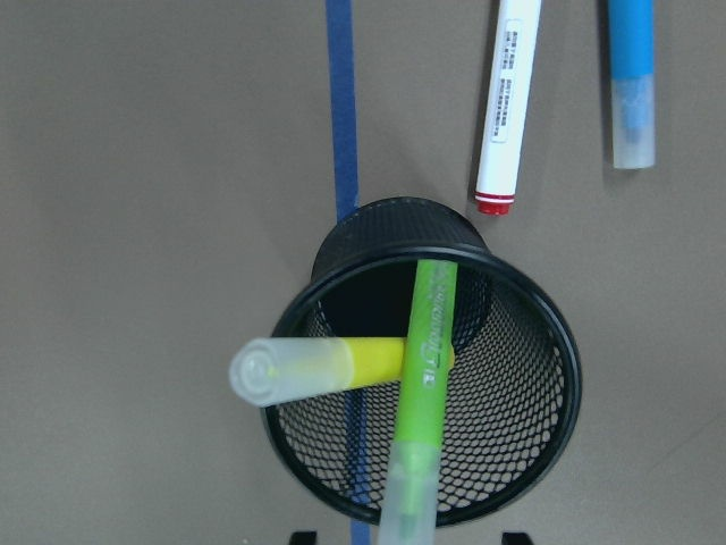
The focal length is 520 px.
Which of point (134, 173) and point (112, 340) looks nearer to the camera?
point (134, 173)

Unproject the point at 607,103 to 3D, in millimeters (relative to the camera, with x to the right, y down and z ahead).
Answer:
(100, -68, 213)

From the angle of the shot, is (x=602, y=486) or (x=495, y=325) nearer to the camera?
(x=495, y=325)

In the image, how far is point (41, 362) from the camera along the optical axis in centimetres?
25.4

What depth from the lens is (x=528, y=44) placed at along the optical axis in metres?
0.195

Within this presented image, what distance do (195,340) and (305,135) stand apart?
4.30 inches

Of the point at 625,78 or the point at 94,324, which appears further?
the point at 94,324

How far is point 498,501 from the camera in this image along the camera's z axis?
15.4cm

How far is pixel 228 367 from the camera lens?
0.827ft

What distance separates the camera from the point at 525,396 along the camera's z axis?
17.4 centimetres

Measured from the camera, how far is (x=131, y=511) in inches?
10.96

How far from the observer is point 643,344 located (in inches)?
9.57

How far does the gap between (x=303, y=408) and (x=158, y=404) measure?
121 millimetres

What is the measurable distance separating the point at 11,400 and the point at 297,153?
0.628ft

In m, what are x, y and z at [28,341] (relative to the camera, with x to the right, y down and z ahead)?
(-0.161, 0.034, 0.251)

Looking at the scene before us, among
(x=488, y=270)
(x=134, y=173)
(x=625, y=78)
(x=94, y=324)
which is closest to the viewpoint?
(x=488, y=270)

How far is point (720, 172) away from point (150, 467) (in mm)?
301

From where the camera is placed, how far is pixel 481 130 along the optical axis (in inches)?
8.57

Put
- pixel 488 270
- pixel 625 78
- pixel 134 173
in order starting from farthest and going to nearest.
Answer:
1. pixel 134 173
2. pixel 625 78
3. pixel 488 270

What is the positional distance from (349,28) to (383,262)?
0.387ft

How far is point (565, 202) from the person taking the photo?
22.5cm

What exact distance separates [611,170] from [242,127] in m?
0.157

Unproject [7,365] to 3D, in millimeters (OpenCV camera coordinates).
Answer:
(-174, 46, 255)
